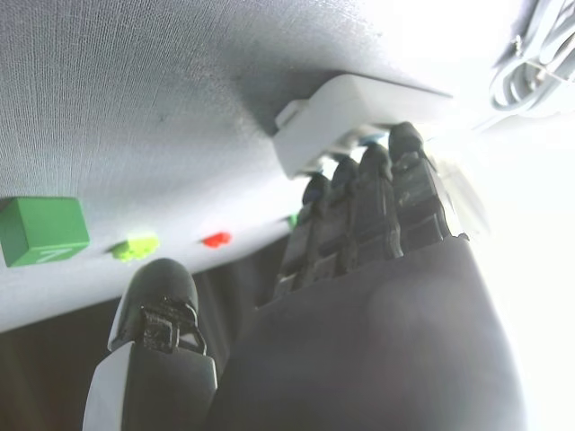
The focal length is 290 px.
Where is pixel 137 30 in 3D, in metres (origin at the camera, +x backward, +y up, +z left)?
(-0.096, 0.065, 0.056)

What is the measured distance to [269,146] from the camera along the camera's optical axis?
223 mm

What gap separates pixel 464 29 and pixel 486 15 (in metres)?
0.01

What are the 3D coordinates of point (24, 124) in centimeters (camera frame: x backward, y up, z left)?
(-11.1, 4.1, 10.9)

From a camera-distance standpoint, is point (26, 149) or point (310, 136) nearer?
point (26, 149)

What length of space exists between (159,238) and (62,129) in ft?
0.75

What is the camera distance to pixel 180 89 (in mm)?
130

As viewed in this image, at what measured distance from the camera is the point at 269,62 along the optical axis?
0.447ft

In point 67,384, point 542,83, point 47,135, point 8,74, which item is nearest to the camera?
point 8,74

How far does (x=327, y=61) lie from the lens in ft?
0.50

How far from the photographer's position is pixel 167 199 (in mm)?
241

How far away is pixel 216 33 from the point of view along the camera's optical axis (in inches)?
4.32

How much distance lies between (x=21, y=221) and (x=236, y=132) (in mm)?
123

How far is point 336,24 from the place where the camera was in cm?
13.1

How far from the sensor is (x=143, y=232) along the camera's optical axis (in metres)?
0.29

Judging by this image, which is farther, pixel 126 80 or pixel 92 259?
pixel 92 259

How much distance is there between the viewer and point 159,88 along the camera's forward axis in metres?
0.12

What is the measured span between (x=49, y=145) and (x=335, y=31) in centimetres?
13.7

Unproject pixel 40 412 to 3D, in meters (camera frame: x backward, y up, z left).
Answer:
(-0.531, -0.340, 0.494)

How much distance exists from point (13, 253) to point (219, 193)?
15.3 cm

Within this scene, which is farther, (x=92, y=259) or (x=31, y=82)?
(x=92, y=259)

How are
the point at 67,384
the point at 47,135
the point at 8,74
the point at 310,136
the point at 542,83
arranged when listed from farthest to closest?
the point at 67,384
the point at 542,83
the point at 310,136
the point at 47,135
the point at 8,74

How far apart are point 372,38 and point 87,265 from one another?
1.171ft
